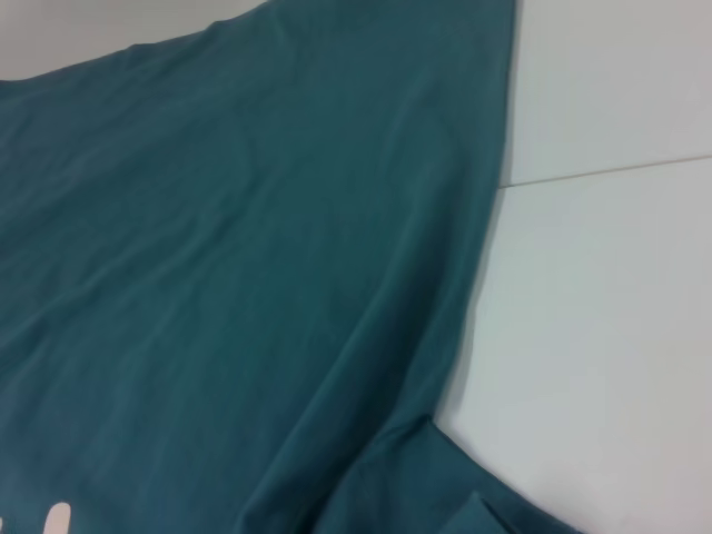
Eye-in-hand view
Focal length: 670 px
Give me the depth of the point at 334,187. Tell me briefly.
Its depth is about 0.384 meters.
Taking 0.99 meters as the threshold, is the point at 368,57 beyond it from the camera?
no
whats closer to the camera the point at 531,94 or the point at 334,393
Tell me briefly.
Pretty sure it's the point at 334,393.
